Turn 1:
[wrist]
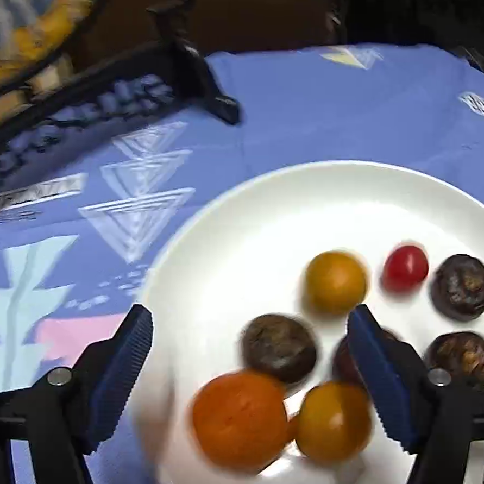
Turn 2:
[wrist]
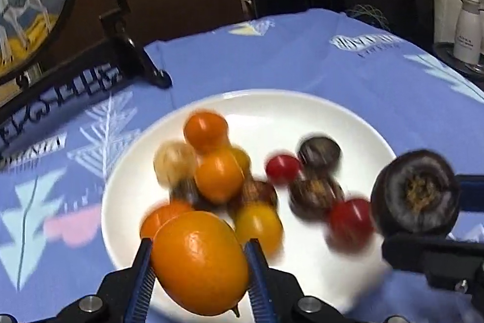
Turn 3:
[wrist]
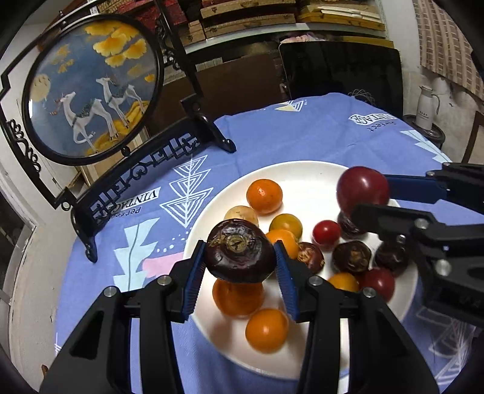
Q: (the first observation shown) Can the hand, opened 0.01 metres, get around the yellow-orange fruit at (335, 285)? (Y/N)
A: N.
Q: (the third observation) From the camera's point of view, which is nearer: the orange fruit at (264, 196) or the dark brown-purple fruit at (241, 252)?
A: The dark brown-purple fruit.
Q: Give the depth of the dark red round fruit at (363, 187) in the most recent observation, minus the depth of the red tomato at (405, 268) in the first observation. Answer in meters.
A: -0.08 metres.
